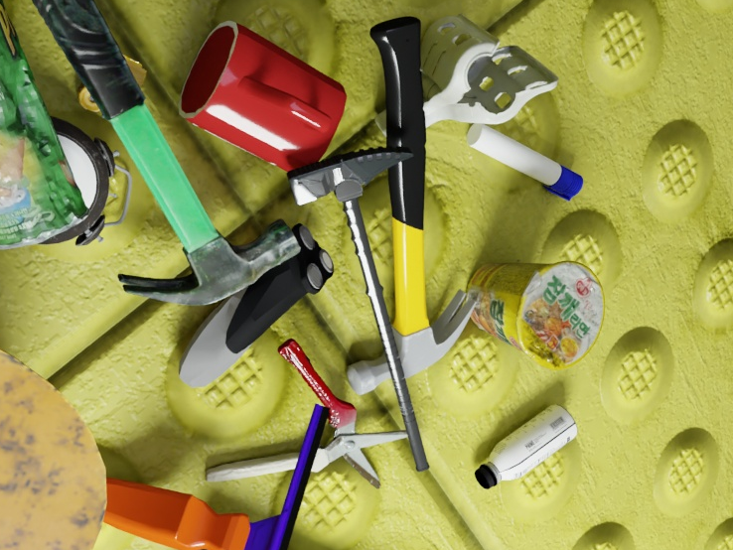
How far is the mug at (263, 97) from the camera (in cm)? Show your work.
Opposite edges: (193, 63), (334, 134)
Real span ≈ 11.8 cm
Apparent span = √((334 − 193)² + (134 − 63)²) = 158 px
Focal length ≈ 910 px
Distance from the camera = focal length × real span / apparent span = 910 × 11.8 / 158 = 68.0 cm
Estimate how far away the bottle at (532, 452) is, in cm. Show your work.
Opposite edges: (478, 482), (571, 416)
Real span ≈ 11.6 cm
Apparent span = √((571 − 478)² + (482 − 416)²) = 114 px
Distance from the camera = focal length × real span / apparent span = 910 × 11.6 / 114 = 92.6 cm
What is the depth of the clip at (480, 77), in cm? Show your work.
Opposite edges: (422, 77), (556, 77)
Real span ≈ 11.2 cm
Apparent span = 556 − 422 = 134 px
Distance from the camera = focal length × real span / apparent span = 910 × 11.2 / 134 = 76.1 cm
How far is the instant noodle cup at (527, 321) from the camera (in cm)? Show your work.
Opposite edges: (470, 315), (602, 315)
Real span ≈ 12.3 cm
Apparent span = 602 − 470 = 132 px
Distance from the camera = focal length × real span / apparent span = 910 × 12.3 / 132 = 84.8 cm
